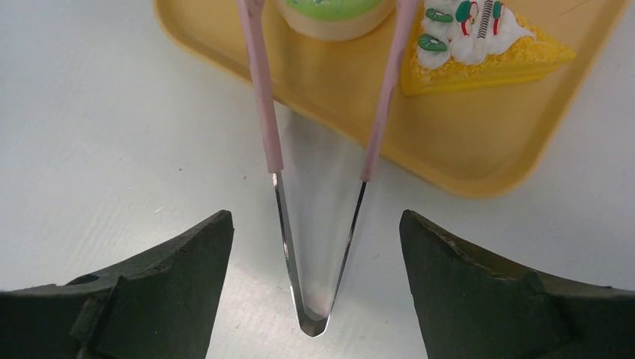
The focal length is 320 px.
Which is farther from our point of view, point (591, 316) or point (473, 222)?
point (473, 222)

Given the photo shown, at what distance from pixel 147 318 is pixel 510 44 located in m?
0.164

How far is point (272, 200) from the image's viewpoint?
0.178m

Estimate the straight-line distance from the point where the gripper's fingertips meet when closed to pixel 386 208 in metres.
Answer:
0.045

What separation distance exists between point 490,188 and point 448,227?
0.030 m

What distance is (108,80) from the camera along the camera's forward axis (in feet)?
0.605

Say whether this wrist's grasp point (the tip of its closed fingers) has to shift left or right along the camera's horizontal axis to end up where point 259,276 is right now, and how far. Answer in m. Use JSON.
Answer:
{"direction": "left", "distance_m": 0.032}

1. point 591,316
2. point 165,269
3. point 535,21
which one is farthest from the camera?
point 535,21

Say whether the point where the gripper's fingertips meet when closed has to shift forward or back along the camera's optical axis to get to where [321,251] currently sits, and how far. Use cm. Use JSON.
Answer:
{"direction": "forward", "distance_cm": 2.7}

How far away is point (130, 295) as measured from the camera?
0.217 feet

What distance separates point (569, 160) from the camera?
171mm

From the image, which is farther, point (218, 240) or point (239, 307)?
point (239, 307)

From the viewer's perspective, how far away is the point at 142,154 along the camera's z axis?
0.599ft

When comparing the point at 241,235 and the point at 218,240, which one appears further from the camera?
the point at 241,235

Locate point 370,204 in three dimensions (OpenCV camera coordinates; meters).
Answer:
(0.027, 0.014, 0.176)

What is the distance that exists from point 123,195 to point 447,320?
17.7 centimetres

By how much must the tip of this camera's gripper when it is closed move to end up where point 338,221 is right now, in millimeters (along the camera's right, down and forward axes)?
(12, 6, 27)

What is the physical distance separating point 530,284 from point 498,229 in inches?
4.52

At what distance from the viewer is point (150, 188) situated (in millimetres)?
182

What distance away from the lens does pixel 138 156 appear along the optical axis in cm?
18.3

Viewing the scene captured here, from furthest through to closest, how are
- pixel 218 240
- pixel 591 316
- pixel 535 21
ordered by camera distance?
1. pixel 535 21
2. pixel 218 240
3. pixel 591 316

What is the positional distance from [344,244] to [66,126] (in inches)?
6.83

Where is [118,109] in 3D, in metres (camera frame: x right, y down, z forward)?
(-0.116, -0.040, 0.184)

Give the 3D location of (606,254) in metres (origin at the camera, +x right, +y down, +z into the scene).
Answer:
(0.152, 0.040, 0.169)

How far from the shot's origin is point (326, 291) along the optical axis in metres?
0.176

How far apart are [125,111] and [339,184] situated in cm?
12.9

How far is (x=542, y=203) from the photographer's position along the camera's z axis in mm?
171
